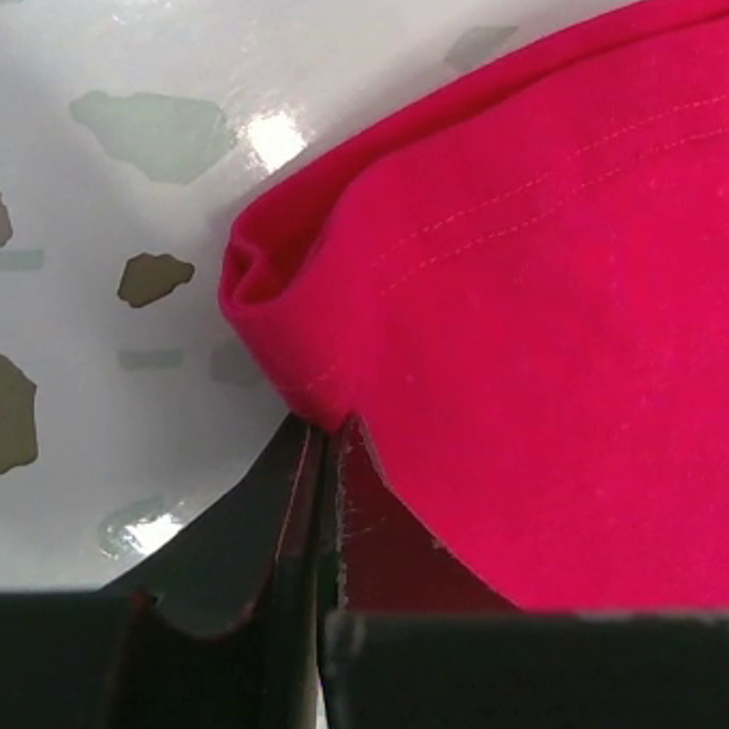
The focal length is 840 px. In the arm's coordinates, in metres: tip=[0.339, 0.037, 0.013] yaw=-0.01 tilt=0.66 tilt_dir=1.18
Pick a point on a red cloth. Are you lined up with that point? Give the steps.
Red cloth: pixel (670, 300)
Going straight down, the gripper lands at: (323, 428)
Offset right in the image ≈ 0.070 m
Offset up in the image ≈ 0.020 m
Image right, in the arm's axes = (cos(yaw), sin(yaw)) = (cos(-0.01), sin(-0.01)) = (1.000, -0.010)
Image up, in the arm's axes = (-sin(yaw), cos(yaw)) = (0.010, 1.000)
Move = offset right · image right + offset up · image up = 0.070 · (1.000, -0.010) + 0.020 · (0.010, 1.000) = (0.070, 0.019) m
New position = tip + move = (0.339, 0.037) + (0.070, 0.019) = (0.409, 0.056) m
Length of the move = √(0.070² + 0.019²) = 0.073 m
Lined up (within 0.02 m)? 0.073 ≥ 0.02, so no
